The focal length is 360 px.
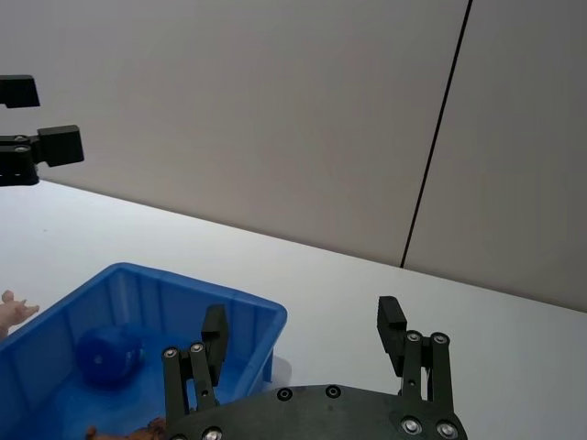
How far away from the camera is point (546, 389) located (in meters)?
0.345

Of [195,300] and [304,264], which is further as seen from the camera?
[304,264]

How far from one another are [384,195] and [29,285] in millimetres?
454

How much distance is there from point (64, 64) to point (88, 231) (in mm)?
276

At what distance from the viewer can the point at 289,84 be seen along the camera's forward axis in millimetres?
479

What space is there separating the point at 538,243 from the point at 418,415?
0.450 m

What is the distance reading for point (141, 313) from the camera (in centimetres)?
36.0

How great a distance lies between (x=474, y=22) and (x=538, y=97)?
0.109 metres

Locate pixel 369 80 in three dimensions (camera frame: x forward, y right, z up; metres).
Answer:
(0.446, 0.096, 0.174)

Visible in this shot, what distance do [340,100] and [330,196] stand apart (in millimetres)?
133

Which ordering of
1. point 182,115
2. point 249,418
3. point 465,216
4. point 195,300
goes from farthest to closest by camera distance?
point 182,115, point 465,216, point 195,300, point 249,418

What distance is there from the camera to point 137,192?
62.6 centimetres

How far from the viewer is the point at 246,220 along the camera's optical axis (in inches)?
22.85

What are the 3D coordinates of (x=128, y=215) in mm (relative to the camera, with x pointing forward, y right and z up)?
(584, -264, 8)

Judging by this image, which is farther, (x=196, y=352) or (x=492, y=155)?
(x=492, y=155)

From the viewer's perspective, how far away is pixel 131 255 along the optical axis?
1.610 feet

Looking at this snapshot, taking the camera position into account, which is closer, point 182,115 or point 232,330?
point 232,330

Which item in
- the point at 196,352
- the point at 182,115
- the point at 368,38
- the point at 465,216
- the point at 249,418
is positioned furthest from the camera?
the point at 182,115

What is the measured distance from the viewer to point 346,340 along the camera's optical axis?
382 millimetres

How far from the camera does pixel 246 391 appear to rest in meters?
0.237

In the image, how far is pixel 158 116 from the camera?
55.8cm

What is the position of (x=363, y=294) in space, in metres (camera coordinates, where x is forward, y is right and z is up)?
(0.456, 0.091, -0.094)

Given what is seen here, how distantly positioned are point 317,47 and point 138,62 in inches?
10.73
